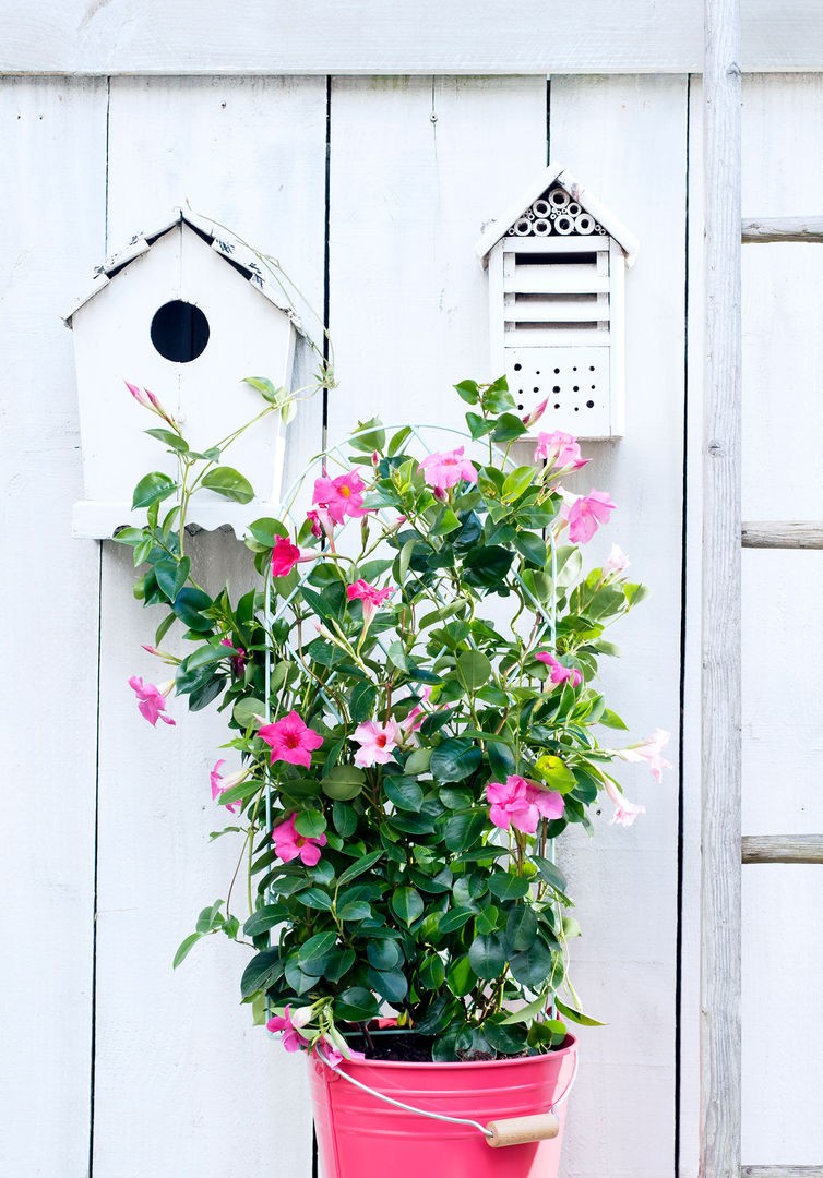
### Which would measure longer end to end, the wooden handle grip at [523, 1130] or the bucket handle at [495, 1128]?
The bucket handle

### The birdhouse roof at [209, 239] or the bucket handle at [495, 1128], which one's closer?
The bucket handle

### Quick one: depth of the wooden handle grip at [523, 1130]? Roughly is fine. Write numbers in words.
Four feet

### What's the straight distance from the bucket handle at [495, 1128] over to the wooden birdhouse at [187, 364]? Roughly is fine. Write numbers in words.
Two feet

